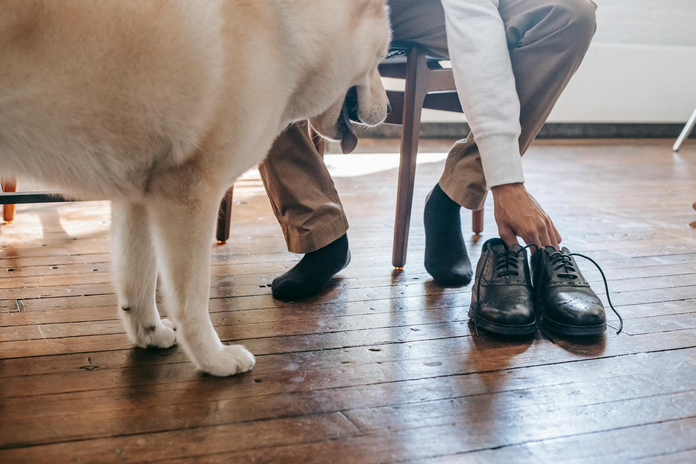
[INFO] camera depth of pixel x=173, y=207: 1.15 meters
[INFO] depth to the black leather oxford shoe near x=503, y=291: 1.38 meters
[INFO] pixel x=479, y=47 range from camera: 1.42 meters
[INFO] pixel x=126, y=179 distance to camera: 1.15 meters
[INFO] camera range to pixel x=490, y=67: 1.42 meters
